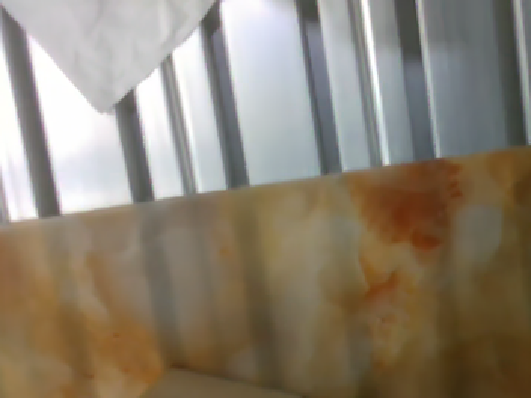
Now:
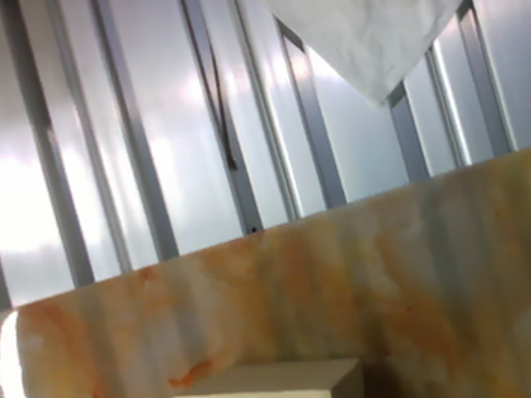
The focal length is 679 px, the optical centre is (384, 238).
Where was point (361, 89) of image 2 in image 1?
[85, 93]
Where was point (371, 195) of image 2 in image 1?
[88, 209]
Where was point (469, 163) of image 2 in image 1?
[200, 191]
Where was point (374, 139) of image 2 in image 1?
[98, 150]
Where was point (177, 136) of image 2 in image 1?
out of view
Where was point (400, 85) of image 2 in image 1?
[130, 94]
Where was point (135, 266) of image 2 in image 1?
out of view
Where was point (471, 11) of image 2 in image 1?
[218, 25]
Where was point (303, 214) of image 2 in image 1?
[13, 218]
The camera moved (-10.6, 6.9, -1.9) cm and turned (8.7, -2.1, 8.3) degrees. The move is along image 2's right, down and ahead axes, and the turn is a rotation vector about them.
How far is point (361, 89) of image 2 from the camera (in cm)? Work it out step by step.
Match in image 1: (85, 93)
Lens distortion: small
Corrected for the turn = (85, 93) rotated by (-8.7, 2.1, -8.3) degrees = (109, 240)
Shift in x = 109 - 361 = -252 px
Pixels from centre = 109 - 384 = -275 px
Depth = (focal length · move right - pixels from centre · move ahead) / shift = (679 · (-10.6) - (-275) · (-1.9)) / (-252) = (-7197.4 - 522.5) / (-252) = -7719.9 / (-252) = 30.6 cm
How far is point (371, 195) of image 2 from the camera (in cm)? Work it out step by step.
Match in image 1: (88, 209)
Lens distortion: small
Corrected for the turn = (88, 209) rotated by (-8.7, 2.1, -8.3) degrees = (121, 353)
Shift in x = 121 - 371 = -250 px
Pixels from centre = 121 - 384 = -263 px
Depth = (focal length · move right - pixels from centre · move ahead) / shift = (679 · (-10.6) - (-263) · (-1.9)) / (-250) = (-7197.4 - 499.7) / (-250) = -7697.1 / (-250) = 30.8 cm
